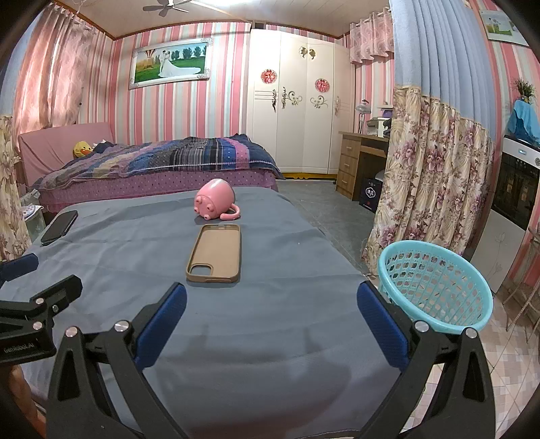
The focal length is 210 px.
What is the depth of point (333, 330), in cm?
20.1
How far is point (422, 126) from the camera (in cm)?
64.8
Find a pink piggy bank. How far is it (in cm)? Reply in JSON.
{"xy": [214, 199], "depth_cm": 41.7}
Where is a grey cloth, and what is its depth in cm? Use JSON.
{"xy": [276, 352], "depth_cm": 17.7}
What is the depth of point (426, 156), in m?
0.703
